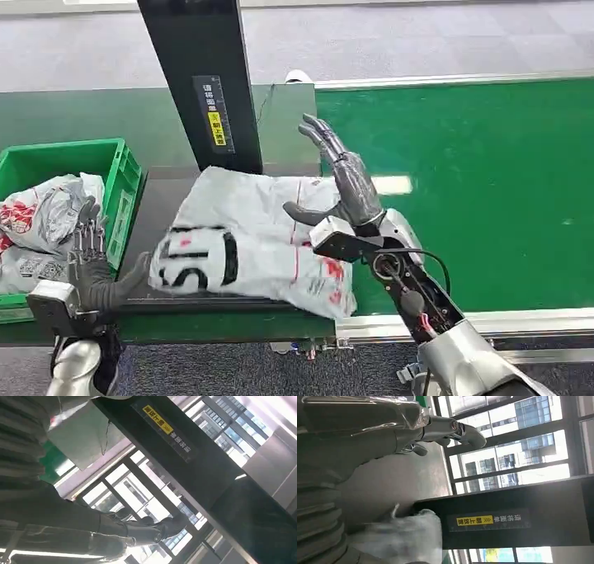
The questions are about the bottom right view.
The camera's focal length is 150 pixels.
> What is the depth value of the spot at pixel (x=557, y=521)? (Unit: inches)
12.8 in
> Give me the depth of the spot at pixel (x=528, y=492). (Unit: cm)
34.5 cm
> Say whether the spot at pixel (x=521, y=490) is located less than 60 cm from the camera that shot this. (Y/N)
Y
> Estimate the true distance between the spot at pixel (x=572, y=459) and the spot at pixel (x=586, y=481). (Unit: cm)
184.8 cm
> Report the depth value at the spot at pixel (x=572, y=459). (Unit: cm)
172.1 cm
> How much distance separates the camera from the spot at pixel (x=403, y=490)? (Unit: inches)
16.9 in
